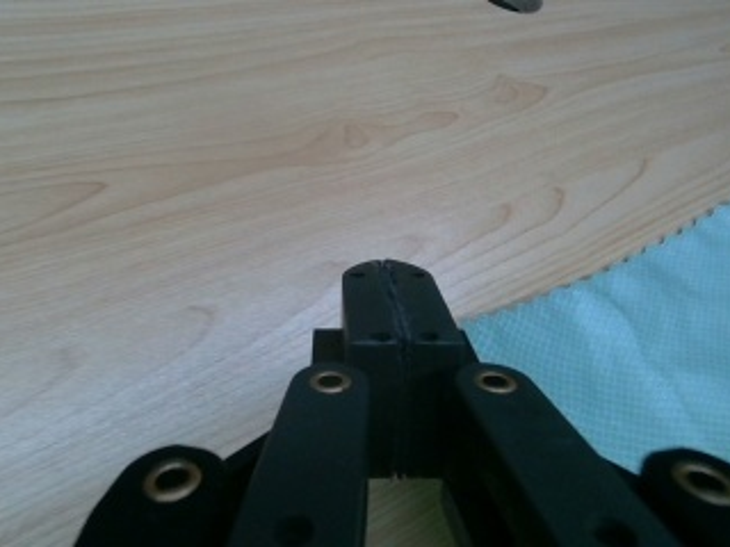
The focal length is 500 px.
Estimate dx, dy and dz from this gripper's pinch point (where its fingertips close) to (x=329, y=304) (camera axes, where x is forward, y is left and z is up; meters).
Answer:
(0.059, 0.015, -0.003)

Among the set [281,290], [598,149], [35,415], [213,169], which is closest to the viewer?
[35,415]

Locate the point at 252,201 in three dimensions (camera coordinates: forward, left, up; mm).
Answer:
(188, 44, 28)

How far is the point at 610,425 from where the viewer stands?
0.18 m

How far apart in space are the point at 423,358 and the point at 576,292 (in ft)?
0.47

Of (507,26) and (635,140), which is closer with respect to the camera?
(635,140)

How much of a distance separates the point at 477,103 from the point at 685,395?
0.525 ft

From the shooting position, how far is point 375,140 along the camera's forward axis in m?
0.22

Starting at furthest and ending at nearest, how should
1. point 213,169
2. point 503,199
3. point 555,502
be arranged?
1. point 503,199
2. point 213,169
3. point 555,502

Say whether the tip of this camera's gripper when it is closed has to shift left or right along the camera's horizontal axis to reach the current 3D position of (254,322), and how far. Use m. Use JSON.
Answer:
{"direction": "left", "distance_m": 0.039}

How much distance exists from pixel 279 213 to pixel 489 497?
142 millimetres

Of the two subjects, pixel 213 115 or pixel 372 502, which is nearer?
pixel 372 502

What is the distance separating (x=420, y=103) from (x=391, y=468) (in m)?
0.20

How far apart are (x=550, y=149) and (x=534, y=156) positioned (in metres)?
0.01

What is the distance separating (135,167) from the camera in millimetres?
183

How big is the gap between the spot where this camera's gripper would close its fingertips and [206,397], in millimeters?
66

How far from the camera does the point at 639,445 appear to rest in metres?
0.17

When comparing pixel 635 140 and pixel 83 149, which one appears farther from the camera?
pixel 635 140

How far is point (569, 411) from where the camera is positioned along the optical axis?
0.17 metres

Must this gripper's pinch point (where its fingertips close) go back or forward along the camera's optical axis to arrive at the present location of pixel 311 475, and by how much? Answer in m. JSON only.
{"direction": "back", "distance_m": 0.059}

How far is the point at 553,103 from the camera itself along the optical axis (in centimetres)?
27.3

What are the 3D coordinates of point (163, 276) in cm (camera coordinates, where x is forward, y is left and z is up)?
(16.2, 6.8, -0.1)

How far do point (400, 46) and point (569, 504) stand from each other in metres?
0.26

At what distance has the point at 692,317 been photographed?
0.697 ft

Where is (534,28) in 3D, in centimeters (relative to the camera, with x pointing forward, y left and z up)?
(31.3, -10.5, 15.2)

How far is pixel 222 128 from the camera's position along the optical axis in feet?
0.67

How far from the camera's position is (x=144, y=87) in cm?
20.6
